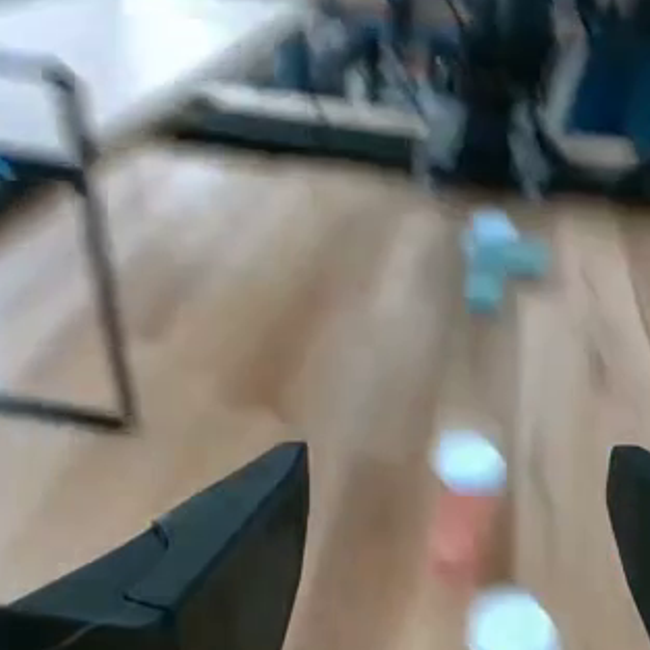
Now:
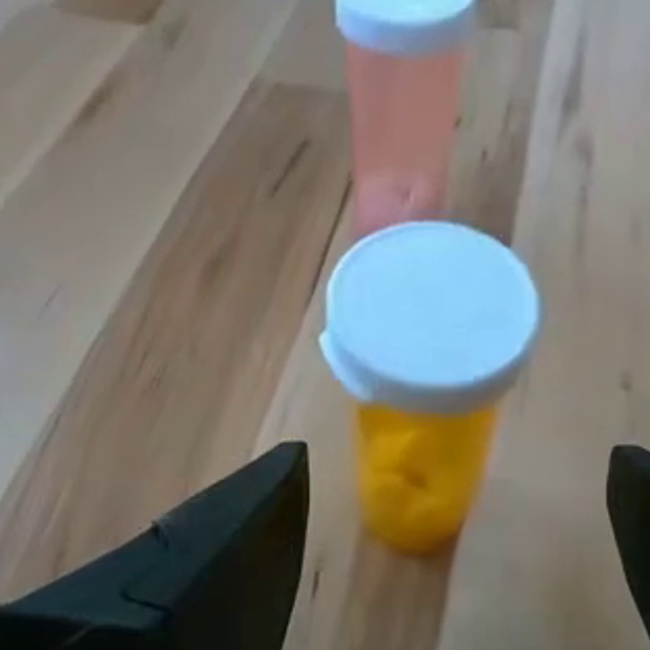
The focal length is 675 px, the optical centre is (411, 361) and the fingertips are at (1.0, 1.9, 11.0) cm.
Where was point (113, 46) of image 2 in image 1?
[261, 429]
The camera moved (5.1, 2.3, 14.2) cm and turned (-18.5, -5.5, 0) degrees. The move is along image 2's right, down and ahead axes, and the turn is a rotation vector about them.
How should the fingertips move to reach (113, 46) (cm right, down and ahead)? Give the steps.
In image 1: (261, 429)
Lens distortion: small
Without the rotation = (261, 429) rotated by (18.5, 5.5, 0) degrees = (326, 209)
Disparity in x = 326 - 113 = 213 px
Pixels from centre = 326 - 411 = -85 px
Depth = (focal length × move right - pixels from centre × move ahead) / disparity = (675 × 5.1 - (-85) × 14.2) / 213 = (3442.5 - (-1207)) / 213 = 4649.5 / 213 = 21.8 cm
Right of the camera ≈ -9.8 cm
Down from the camera ≈ -10.3 cm
Offset = (right, down, depth) - fingertips = (-9.8, -10.3, 21.8) - (1.0, 1.9, 11.0) = (-10.8, -12.2, 10.8) cm
Between the fingers? no
